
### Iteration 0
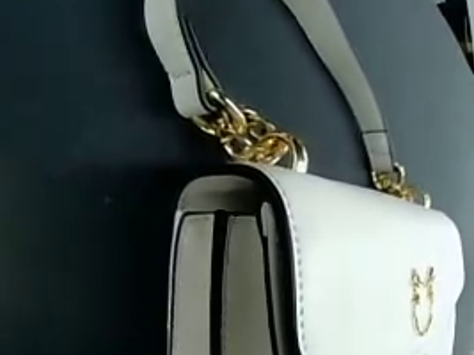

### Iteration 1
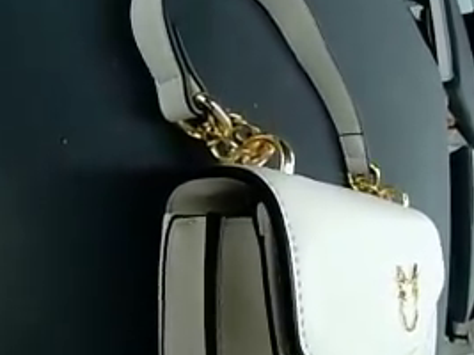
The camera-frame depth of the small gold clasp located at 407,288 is 14.4 cm.
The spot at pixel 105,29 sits 11.2 cm from the camera.
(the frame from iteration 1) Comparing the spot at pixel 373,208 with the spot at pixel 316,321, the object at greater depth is the spot at pixel 373,208.
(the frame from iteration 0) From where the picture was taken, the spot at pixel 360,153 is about 23.2 cm away.
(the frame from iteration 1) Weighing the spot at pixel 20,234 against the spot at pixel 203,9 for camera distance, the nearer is the spot at pixel 20,234.
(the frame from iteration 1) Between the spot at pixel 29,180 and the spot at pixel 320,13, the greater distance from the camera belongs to the spot at pixel 320,13.
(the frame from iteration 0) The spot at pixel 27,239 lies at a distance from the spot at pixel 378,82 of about 24.7 cm.
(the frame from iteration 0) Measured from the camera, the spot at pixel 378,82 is 25.9 cm away.
